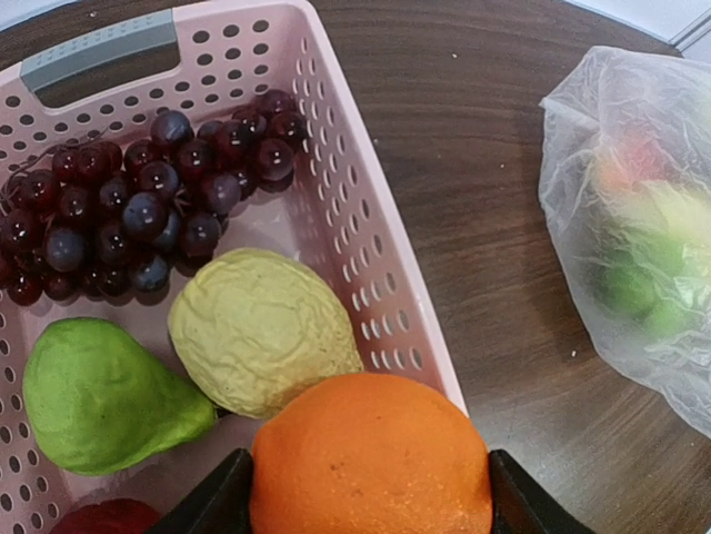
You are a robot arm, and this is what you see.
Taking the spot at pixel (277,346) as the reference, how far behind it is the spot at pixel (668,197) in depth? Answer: 2.6 cm.
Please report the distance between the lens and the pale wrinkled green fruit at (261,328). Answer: 12.6 cm.
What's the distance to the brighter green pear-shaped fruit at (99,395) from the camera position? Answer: 11.2 cm.
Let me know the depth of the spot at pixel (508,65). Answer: 28.0 cm.
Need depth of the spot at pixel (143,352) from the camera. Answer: 13.7 cm.
